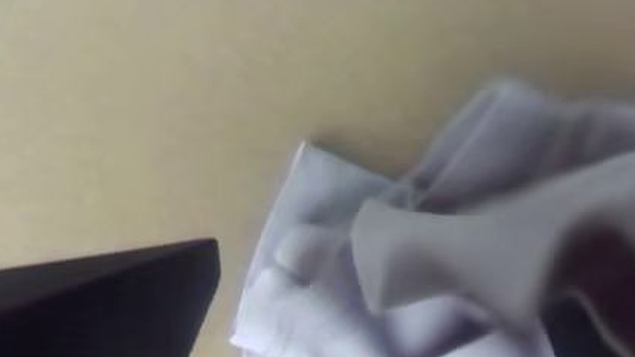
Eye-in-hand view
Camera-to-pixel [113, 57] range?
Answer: 233 mm.
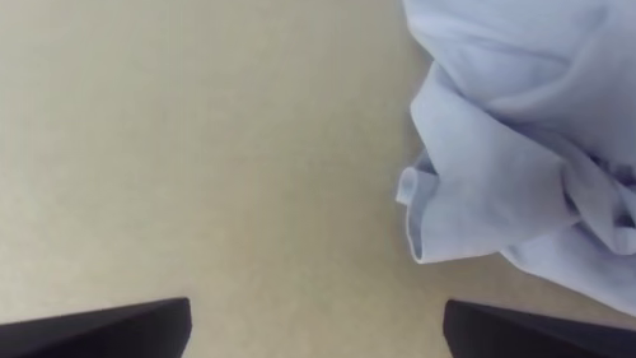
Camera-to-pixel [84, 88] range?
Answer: 213 mm.
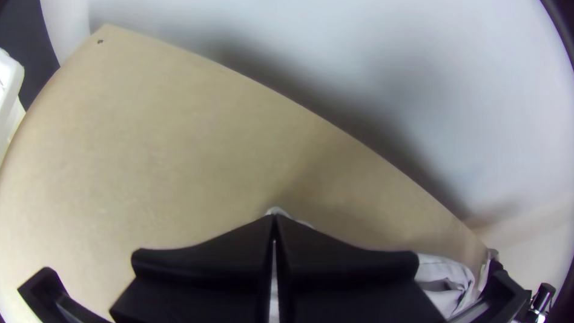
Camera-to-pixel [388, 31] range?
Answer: 256 mm.
